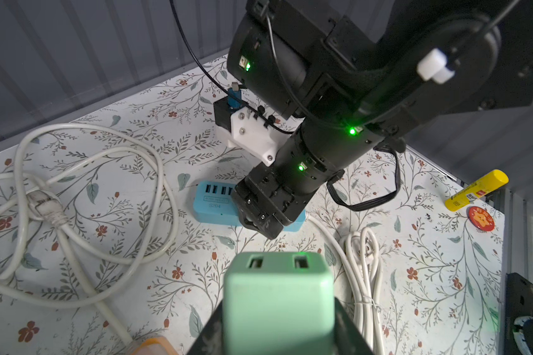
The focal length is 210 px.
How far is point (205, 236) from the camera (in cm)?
29.8
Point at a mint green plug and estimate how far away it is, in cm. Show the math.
Location: (279, 295)
Opposite edges: (222, 315), (334, 314)
Apparent size = sqrt((334 - 222)^2 + (315 - 314)^2) = 112 px
Physical size: about 3.6 cm
Distance from the camera = focal length * physical size / apparent size = 210 * 3.6 / 112 = 6.8 cm
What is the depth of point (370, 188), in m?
0.401
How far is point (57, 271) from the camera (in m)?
0.246
